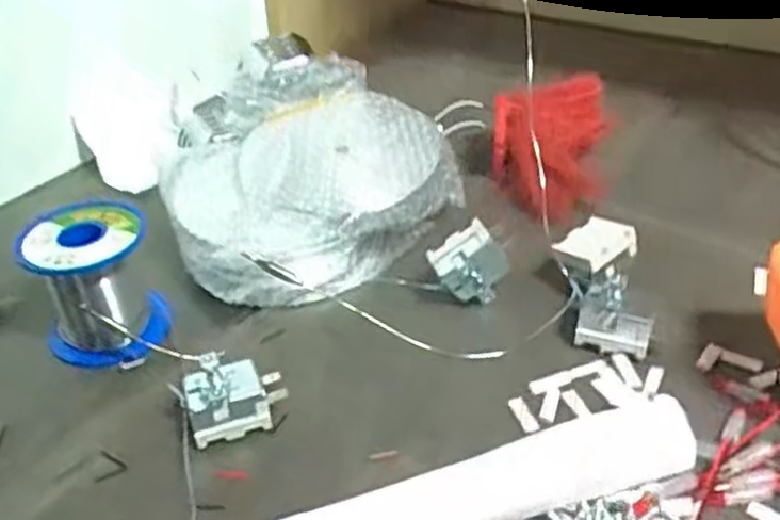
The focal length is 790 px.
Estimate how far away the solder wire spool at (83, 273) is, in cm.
41.6
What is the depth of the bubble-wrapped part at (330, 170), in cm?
50.0
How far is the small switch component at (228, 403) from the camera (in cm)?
37.3
